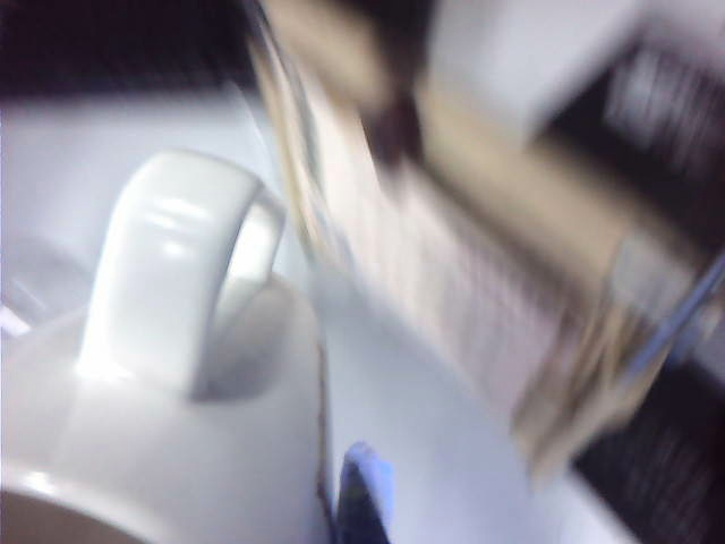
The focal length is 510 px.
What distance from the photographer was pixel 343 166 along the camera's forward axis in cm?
23.1

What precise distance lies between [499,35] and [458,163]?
23.5 centimetres

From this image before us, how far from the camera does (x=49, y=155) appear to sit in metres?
0.474

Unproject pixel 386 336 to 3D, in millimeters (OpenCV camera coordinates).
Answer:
(11, 40, 311)

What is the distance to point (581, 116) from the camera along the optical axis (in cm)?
31.4

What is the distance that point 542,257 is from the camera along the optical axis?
0.163m

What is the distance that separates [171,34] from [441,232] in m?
0.322

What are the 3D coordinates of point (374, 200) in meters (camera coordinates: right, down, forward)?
(0.002, -0.031, 0.223)

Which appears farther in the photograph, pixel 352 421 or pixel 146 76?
pixel 146 76

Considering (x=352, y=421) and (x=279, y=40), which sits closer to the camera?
(x=279, y=40)

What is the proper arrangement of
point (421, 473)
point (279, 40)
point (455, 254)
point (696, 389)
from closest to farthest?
1. point (455, 254)
2. point (279, 40)
3. point (696, 389)
4. point (421, 473)

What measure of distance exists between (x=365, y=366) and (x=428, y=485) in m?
0.074

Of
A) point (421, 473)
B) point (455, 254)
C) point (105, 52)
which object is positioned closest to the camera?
point (455, 254)

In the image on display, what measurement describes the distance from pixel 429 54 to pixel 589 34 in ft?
0.343

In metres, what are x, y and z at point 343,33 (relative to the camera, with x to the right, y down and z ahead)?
(-0.009, -0.089, 0.194)

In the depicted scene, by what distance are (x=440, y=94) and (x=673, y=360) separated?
184mm

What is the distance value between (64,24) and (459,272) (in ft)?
1.523

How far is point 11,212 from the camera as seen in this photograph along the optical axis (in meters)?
0.467

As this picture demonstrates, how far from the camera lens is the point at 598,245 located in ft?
0.457

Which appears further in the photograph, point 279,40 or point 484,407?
point 484,407

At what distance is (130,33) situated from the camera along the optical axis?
1.377 feet

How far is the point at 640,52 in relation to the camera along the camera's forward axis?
1.028 feet

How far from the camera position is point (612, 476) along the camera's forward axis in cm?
25.0
